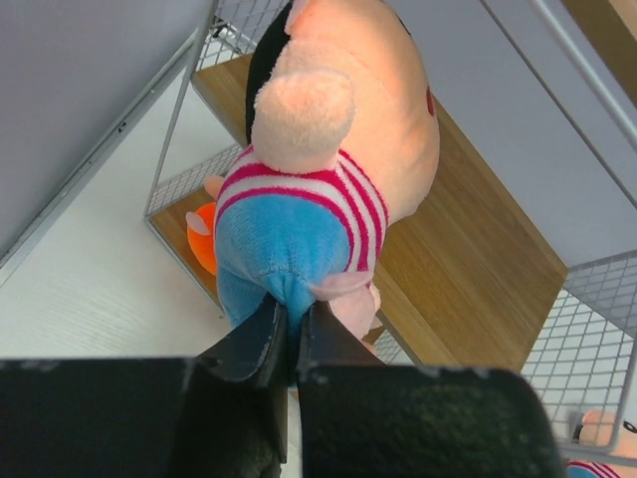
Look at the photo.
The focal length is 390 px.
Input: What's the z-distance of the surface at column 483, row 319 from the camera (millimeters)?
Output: 273 mm
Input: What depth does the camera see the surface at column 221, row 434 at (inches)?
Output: 1.8 in
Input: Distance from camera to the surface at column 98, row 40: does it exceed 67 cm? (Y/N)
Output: N
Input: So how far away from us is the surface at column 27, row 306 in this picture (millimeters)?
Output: 363 mm
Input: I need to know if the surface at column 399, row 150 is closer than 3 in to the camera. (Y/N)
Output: N
